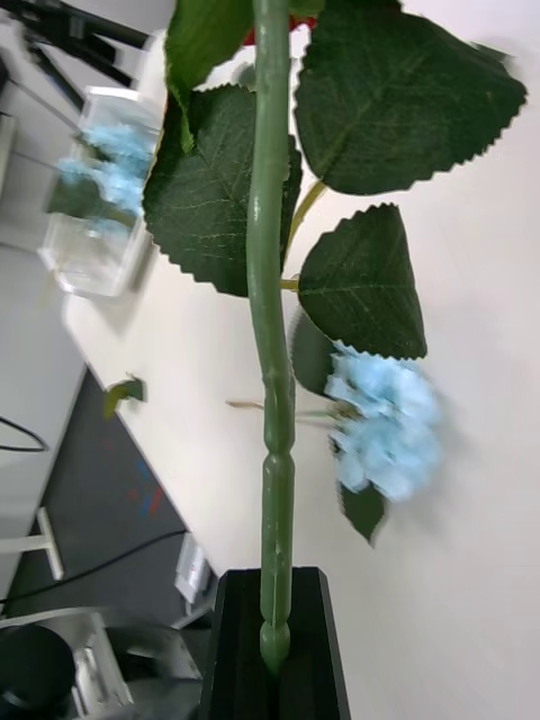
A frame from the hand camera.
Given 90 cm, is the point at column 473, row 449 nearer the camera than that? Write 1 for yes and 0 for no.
1
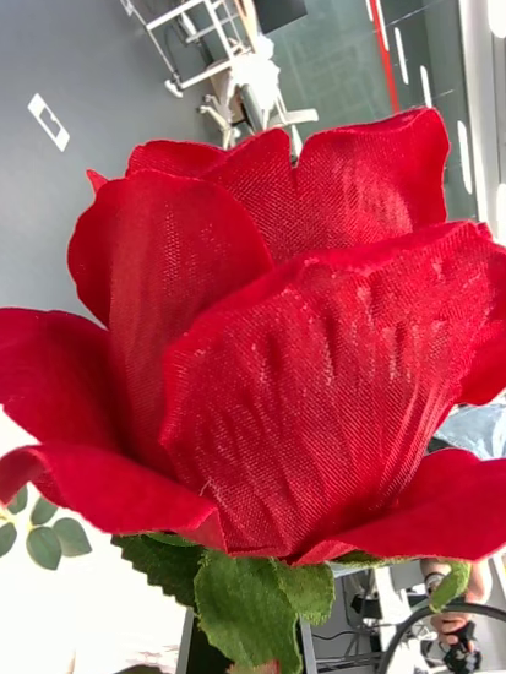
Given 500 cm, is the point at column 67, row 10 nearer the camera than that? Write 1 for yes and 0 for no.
1
